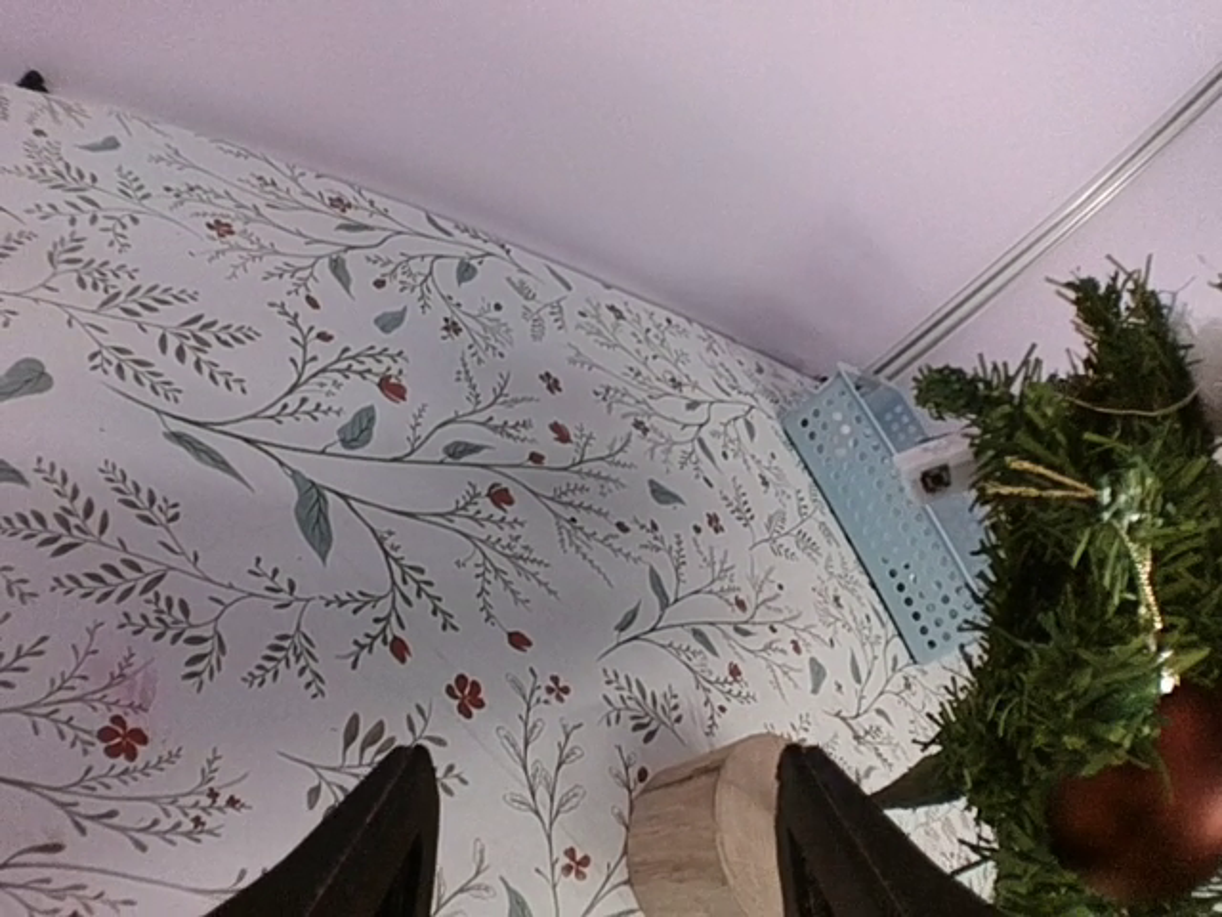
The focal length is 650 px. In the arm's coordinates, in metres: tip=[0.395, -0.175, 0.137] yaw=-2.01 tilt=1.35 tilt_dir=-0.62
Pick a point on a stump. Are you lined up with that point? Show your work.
Stump: pixel (701, 831)
Spot straight below the gripper: (337, 863)
Gap right in the image ≈ 0.120 m
Gap up in the image ≈ 0.027 m
Image right, in the arm's axes = (cos(yaw), sin(yaw)) = (cos(-2.01), sin(-2.01)) = (-0.425, -0.905)
Image up, in the arm's axes = (-sin(yaw), cos(yaw)) = (0.905, -0.425)
Move = gap right × image right + gap up × image up = 0.120 × (-0.425, -0.905) + 0.027 × (0.905, -0.425) = (-0.027, -0.120) m
New position = tip + move = (0.395, -0.175) + (-0.027, -0.120) = (0.368, -0.295) m
Length of the move = √((-0.027)² + (-0.120)²) = 0.123 m
Lined up (within 0.02 m)? 0.123 ≥ 0.02, so no
